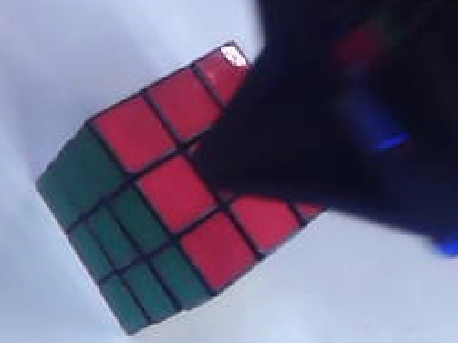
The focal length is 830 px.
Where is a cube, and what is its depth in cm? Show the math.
Position in the image: (163, 241)
Opposite edges: (127, 99), (232, 283)
Apparent size = sqrt((232 - 127)^2 + (283 - 99)^2) = 212 px
Actual size ≈ 5.6 cm
Depth = focal length * actual size / apparent size = 830 * 5.6 / 212 = 21.9 cm
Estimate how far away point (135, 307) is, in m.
0.251
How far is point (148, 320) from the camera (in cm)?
25.0
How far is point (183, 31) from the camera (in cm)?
30.7
